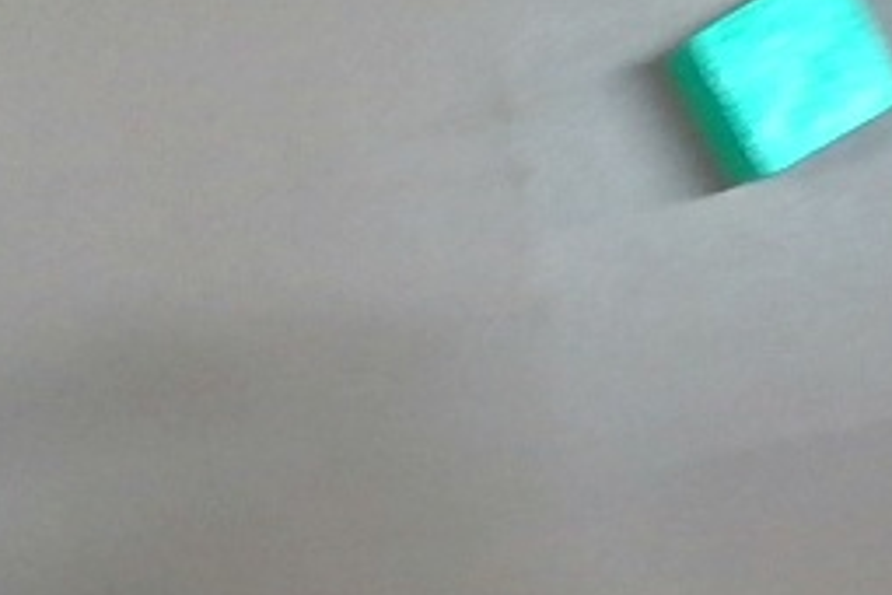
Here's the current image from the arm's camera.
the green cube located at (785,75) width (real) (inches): 2.4
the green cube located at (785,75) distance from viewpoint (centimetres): 40.6
